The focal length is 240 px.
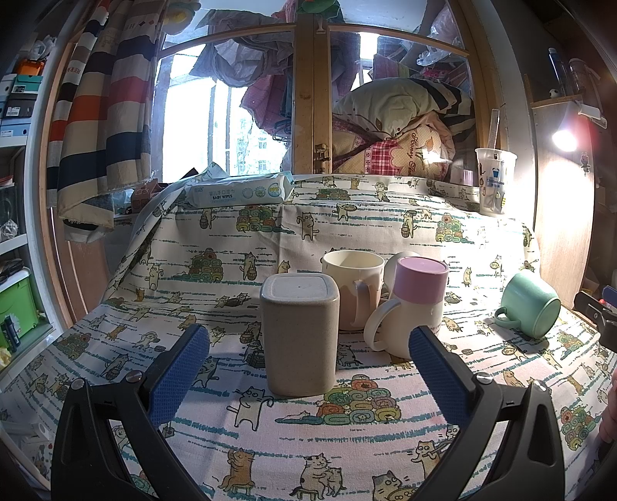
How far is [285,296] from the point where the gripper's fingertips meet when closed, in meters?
0.052

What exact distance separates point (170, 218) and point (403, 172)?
57.9 cm

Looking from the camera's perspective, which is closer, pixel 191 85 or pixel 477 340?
pixel 477 340

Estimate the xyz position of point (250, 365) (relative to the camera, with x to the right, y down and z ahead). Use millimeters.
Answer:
(-63, 118, 236)

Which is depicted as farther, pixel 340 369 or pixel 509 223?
pixel 509 223

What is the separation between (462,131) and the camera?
0.608 m

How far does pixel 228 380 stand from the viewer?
21.0 cm

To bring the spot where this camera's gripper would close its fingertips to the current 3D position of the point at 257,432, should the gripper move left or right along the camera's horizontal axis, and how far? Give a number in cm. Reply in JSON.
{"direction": "left", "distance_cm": 4.1}

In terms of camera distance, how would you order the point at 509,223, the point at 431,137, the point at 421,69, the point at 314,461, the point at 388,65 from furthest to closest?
the point at 421,69 → the point at 388,65 → the point at 431,137 → the point at 509,223 → the point at 314,461

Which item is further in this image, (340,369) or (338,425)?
(340,369)

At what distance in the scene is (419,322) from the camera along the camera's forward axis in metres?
0.230

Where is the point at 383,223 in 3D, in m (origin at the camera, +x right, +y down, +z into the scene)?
(0.143, -0.064, 0.429)

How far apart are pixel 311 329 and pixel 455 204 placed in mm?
537

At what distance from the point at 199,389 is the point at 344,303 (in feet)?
0.630

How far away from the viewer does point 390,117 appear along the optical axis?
0.536m

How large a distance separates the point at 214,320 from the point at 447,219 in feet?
1.546

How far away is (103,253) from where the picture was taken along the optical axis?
44.7 cm

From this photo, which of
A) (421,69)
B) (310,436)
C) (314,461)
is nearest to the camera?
(314,461)

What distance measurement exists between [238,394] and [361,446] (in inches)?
4.84

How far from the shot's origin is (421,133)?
1.779ft

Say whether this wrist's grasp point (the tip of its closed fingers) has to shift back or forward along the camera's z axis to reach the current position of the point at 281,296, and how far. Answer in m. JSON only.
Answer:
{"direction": "forward", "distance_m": 0.049}

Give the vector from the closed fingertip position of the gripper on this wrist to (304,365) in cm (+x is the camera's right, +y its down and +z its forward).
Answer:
(-0.2, 5.7, 5.7)

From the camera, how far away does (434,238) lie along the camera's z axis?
1.411 ft

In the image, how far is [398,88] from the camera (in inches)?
20.25

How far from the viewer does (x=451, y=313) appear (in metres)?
0.330

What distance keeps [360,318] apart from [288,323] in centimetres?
10.4

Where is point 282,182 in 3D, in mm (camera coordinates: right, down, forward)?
(-46, -139, 420)
